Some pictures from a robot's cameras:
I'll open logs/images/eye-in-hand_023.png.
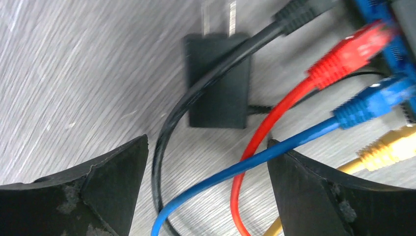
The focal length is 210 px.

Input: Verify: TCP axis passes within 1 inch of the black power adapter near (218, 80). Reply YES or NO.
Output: NO
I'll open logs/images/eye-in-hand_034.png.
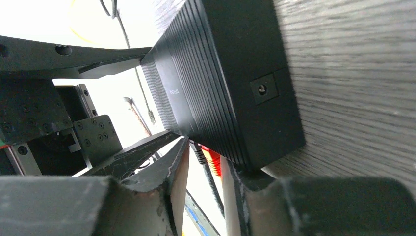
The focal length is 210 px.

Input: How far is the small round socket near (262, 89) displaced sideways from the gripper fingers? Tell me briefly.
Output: Best guess: 0.9 inches to the right.
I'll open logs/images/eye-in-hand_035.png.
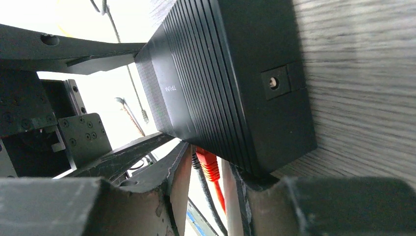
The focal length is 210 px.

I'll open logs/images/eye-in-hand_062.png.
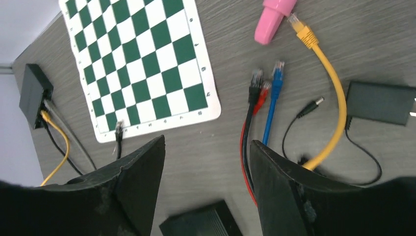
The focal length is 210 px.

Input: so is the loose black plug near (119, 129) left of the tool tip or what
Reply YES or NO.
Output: YES
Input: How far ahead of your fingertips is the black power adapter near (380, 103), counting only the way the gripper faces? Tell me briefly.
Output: I'd say 2.0 inches.
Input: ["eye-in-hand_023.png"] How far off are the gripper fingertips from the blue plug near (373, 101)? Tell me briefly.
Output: Estimated at 3.9 inches.
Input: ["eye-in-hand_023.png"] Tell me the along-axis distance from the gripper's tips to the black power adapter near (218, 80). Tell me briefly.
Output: Something like 0.5 inches.
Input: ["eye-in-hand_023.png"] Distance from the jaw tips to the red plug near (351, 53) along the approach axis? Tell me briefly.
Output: Approximately 0.2 inches.
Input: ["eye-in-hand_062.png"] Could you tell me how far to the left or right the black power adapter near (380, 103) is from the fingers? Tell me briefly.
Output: Probably 6.2 inches to the right.
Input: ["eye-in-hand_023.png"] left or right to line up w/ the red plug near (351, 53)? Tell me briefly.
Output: Easy: right.
